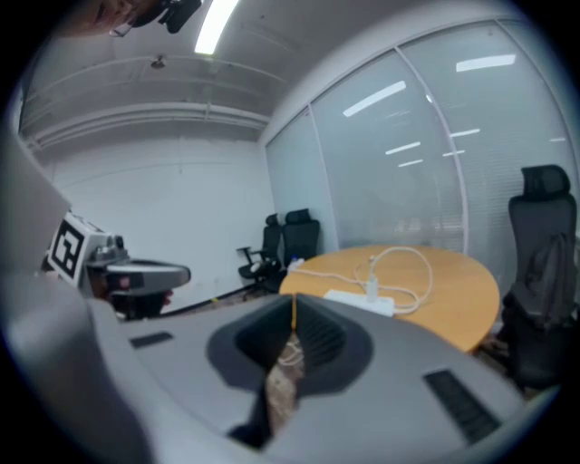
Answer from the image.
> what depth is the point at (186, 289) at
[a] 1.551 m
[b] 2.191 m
[a]
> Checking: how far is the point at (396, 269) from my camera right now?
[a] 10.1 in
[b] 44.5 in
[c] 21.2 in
[c]
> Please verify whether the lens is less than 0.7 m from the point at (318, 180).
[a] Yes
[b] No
[b]
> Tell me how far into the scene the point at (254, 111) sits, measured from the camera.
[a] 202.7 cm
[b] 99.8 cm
[a]
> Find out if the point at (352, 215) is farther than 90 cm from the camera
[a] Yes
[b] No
[a]
